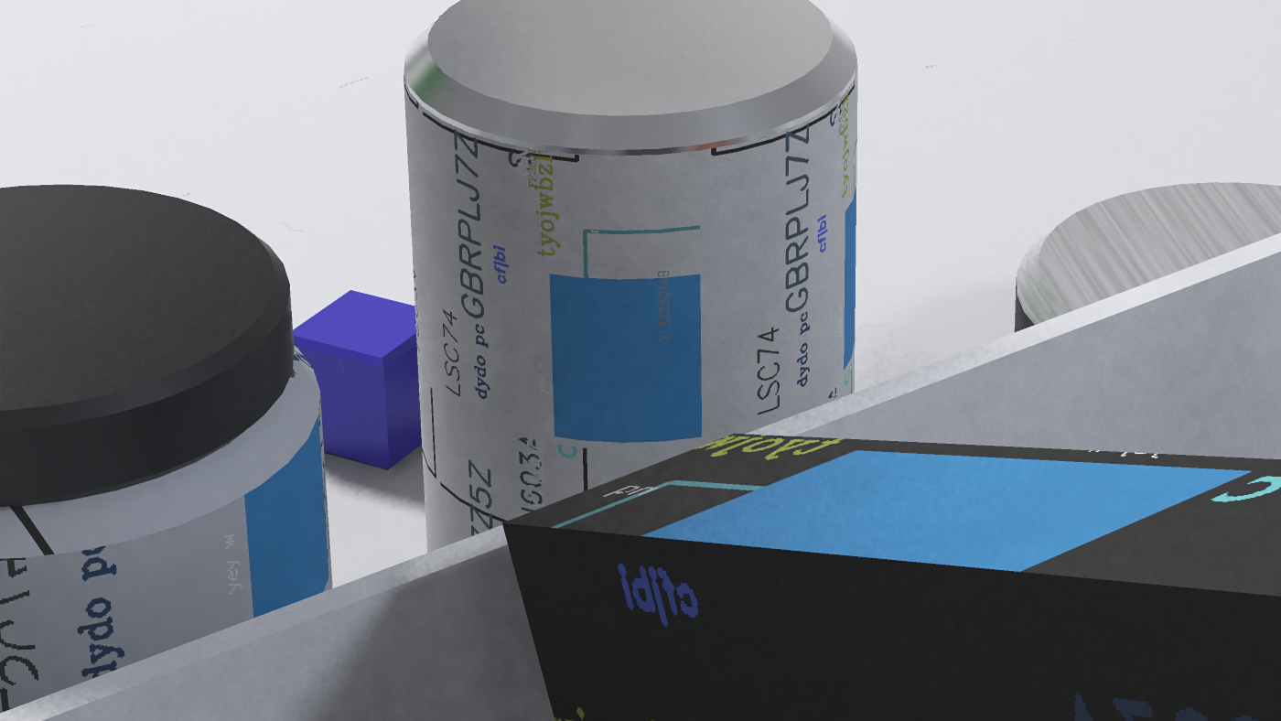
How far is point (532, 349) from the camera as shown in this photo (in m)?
0.58

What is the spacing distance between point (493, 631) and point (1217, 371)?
144 mm

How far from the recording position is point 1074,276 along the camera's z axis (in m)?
0.69

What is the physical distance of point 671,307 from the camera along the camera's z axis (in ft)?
1.90

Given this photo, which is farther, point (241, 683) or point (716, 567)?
point (241, 683)

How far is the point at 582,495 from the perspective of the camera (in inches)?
19.70

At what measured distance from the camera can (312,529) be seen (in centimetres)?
53.6

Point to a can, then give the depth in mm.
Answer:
(622, 238), 572 mm

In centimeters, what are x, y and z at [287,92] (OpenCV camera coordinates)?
(-8.3, -6.3, 86.0)

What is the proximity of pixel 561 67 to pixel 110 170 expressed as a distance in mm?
260

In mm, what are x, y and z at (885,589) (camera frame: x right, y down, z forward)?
(28, 26, 423)

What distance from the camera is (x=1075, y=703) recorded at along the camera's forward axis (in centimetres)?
39.9

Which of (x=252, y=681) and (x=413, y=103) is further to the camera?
(x=413, y=103)

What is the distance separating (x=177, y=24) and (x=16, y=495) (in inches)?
16.27

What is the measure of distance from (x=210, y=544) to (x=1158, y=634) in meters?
0.17

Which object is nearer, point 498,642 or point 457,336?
point 498,642

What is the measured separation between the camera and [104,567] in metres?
0.50

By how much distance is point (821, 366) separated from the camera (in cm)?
60.0
